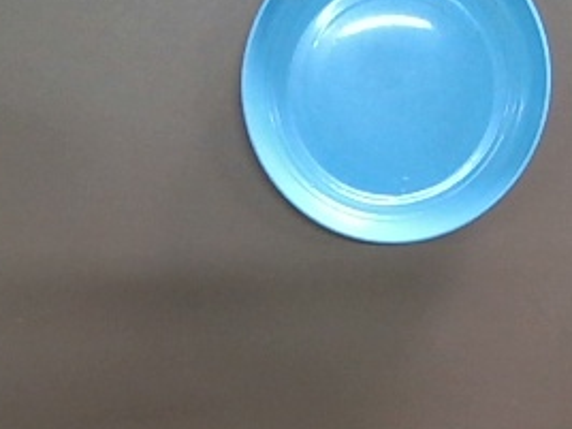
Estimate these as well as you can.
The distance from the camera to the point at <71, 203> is 57.0 cm.
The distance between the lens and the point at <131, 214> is 57.3 cm.
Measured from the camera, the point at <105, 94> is 56.1 cm away.
